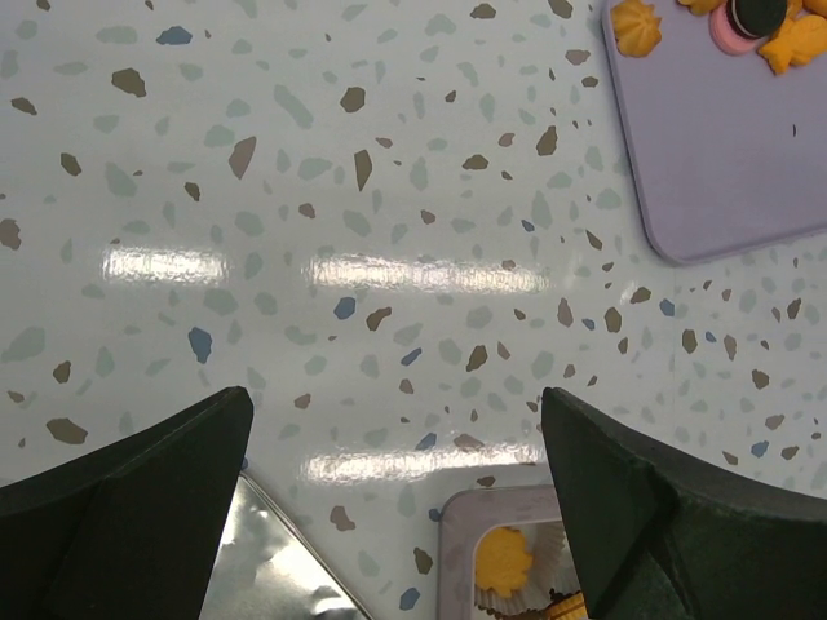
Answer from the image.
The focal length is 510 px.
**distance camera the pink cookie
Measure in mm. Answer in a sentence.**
Measured from the camera, the pink cookie is 391 mm away.

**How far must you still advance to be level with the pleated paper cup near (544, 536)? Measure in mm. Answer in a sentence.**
Only counting the approach direction, the pleated paper cup near (544, 536) is forward of the fingertip plane by 29 mm.

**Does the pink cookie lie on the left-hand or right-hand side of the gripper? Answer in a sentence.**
To grasp the pink cookie, the jaws have to slide right.

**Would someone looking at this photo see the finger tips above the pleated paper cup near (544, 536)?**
Yes.

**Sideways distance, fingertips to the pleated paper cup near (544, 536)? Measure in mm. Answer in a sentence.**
Laterally, the pleated paper cup near (544, 536) lies away from the gripper tips by 89 mm right.

